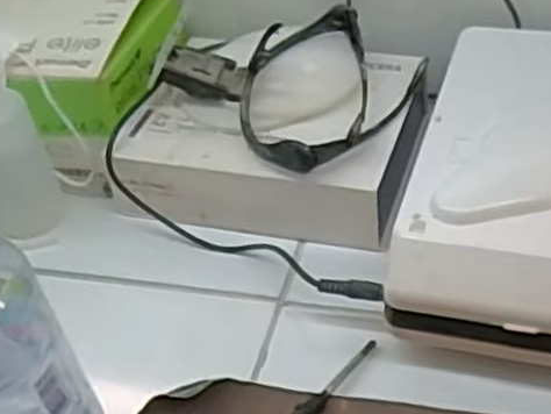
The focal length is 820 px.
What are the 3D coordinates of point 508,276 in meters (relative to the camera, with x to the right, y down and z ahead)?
(0.103, 0.031, 0.359)

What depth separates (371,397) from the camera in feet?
1.27

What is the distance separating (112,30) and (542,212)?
10.86 inches

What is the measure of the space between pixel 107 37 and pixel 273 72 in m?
0.10

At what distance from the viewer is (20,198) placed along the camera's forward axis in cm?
49.0

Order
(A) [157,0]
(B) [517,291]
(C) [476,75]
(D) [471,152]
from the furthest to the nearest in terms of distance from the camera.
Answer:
1. (A) [157,0]
2. (C) [476,75]
3. (D) [471,152]
4. (B) [517,291]

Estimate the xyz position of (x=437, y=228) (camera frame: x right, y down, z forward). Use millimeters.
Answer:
(74, 10, 373)

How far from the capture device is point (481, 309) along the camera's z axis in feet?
1.19

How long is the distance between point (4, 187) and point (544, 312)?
302 millimetres

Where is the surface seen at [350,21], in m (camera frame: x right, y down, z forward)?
(0.047, -0.115, 0.509)

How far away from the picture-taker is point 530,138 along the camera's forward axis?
16.16 inches

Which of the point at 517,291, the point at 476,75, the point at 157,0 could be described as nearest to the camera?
the point at 517,291

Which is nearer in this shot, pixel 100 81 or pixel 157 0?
pixel 100 81

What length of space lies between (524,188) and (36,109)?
0.940 feet

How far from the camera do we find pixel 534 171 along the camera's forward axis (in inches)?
15.45

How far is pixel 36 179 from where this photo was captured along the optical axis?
0.50m

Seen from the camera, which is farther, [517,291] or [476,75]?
[476,75]

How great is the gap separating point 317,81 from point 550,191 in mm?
171

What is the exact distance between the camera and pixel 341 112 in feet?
1.56

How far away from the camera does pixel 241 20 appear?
0.60 meters

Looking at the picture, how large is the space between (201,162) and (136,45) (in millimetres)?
93

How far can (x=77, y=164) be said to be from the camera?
0.53 m
